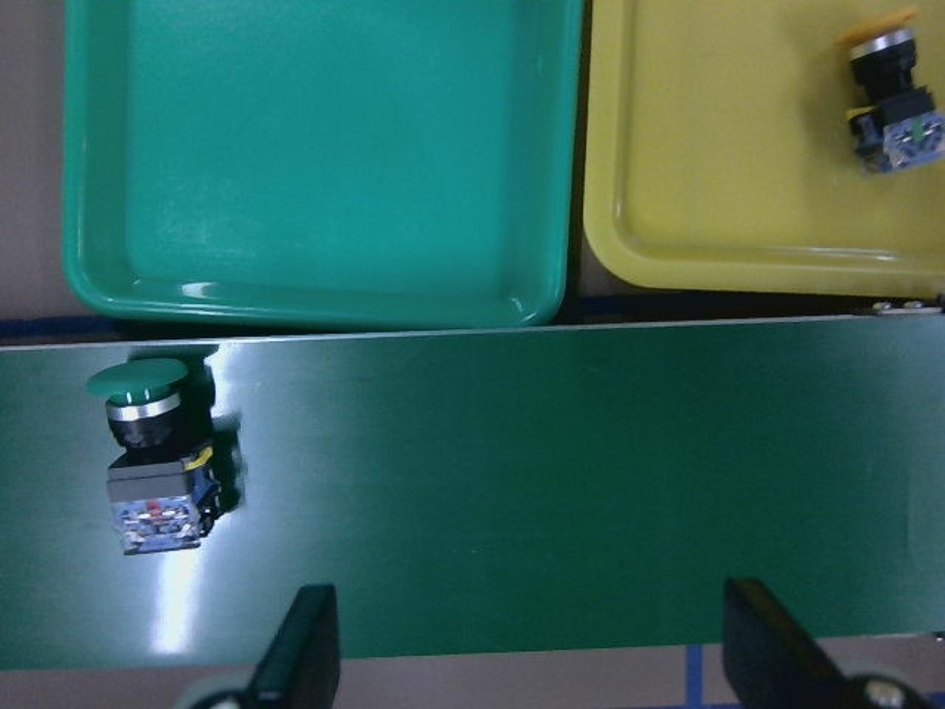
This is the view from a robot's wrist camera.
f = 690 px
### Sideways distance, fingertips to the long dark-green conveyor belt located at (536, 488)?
right: 1.5 cm

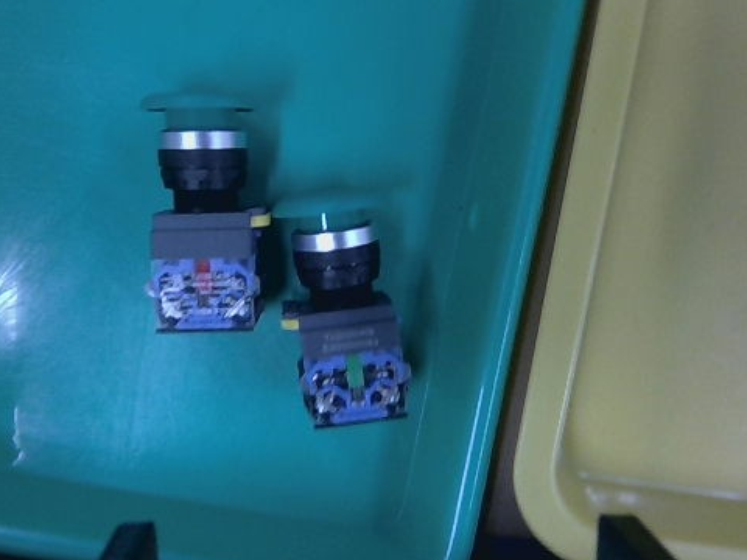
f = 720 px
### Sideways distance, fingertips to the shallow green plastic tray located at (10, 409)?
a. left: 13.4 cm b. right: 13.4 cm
a

